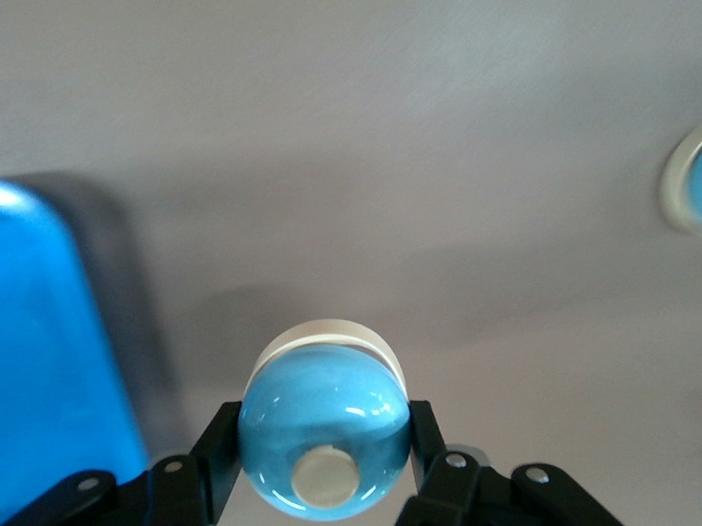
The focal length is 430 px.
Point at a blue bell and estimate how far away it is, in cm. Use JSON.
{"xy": [324, 433], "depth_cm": 12.3}
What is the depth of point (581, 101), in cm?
23.0
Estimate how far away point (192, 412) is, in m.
0.28
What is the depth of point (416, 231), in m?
0.25
